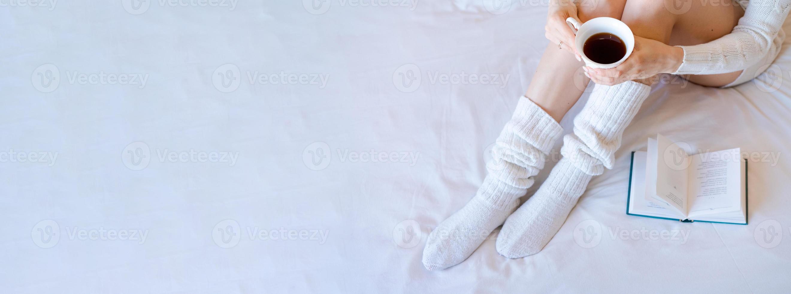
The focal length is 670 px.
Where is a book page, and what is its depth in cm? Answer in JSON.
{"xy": [671, 173], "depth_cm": 142.2}
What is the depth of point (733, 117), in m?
1.517
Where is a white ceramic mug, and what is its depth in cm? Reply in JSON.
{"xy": [599, 28], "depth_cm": 116.8}
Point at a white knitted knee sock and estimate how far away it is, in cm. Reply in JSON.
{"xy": [573, 168], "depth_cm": 144.3}
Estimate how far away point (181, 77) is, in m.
1.710
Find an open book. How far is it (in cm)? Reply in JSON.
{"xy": [688, 184], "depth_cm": 144.6}
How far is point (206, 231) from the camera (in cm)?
150.5
